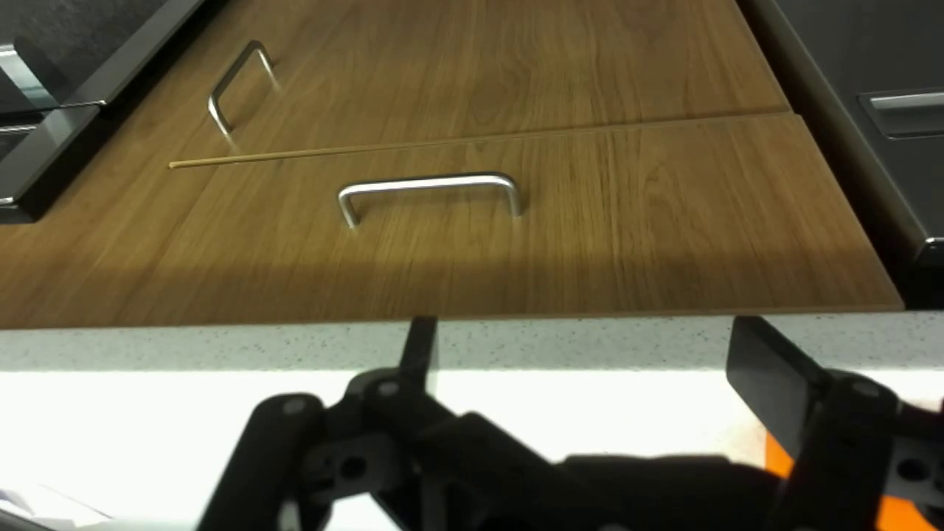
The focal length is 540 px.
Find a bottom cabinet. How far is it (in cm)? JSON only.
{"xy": [553, 66], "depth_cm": 42.9}
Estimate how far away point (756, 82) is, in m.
0.369
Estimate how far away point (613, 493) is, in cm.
8.7
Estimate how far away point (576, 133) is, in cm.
36.2
